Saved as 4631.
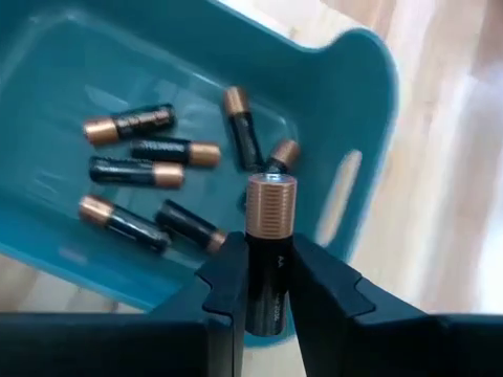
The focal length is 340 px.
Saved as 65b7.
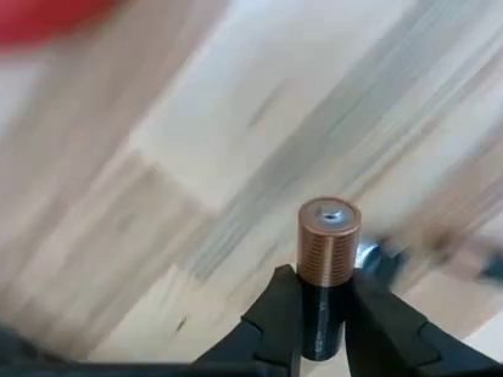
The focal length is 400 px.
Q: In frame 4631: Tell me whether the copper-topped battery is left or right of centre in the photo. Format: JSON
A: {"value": "left"}
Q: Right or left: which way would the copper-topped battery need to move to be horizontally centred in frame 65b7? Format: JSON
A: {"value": "left"}
